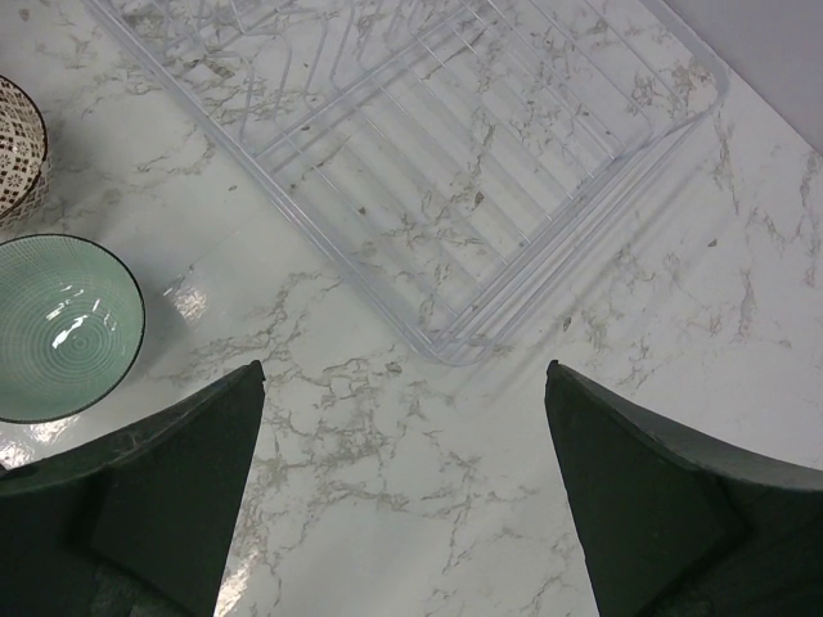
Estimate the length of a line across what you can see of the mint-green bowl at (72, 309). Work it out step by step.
Actual span ≈ 10.7 cm
Edge pixels: (72, 237), (72, 413)
Apparent span = 413 - 237 = 176 px
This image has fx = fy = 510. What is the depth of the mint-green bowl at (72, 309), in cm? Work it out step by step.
Depth = focal length × actual span / apparent span = 510 × 10.7 / 176 = 31.0 cm
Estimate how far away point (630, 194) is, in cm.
45.9
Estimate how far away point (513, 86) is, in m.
0.46
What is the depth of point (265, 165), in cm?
39.9
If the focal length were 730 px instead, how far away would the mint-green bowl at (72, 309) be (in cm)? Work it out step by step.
Depth = focal length × actual span / apparent span = 730 × 10.7 / 176 = 44.4 cm
